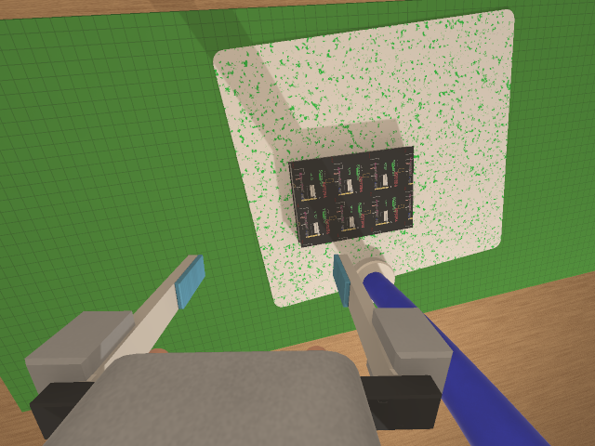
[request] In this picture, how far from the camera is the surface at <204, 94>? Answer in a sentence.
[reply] The surface at <204, 94> sits about 13.8 inches away.
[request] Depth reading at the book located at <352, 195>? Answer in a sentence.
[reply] It's roughly 15.7 inches from the lens.
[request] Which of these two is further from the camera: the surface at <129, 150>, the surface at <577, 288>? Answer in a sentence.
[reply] The surface at <577, 288>, it's more distant.
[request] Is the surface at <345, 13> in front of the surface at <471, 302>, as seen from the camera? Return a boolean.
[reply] True
